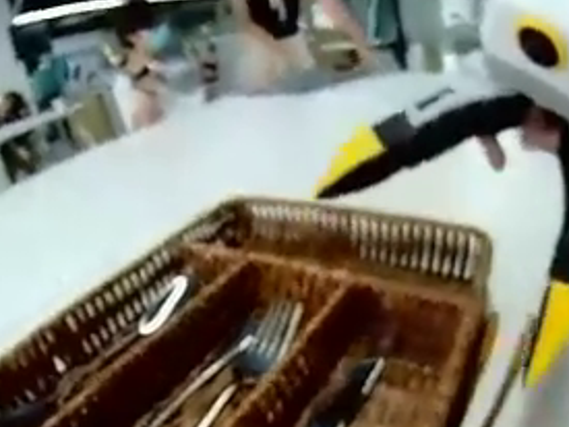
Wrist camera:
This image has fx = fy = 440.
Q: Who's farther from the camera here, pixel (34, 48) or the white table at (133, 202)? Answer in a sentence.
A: Pixel (34, 48) is further.
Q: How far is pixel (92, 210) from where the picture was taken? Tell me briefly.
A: Estimated at 626 mm.
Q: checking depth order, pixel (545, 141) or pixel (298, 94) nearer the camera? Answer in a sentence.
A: Pixel (545, 141) is nearer the lens.
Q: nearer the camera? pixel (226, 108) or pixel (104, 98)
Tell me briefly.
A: Pixel (226, 108), it seems.
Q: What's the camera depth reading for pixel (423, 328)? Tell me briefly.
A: Somewhere near 262 mm.
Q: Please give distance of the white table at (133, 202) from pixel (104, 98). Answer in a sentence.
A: It's about 2862 mm.
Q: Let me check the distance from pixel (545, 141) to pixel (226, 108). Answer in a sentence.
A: My estimate is 1146 mm.
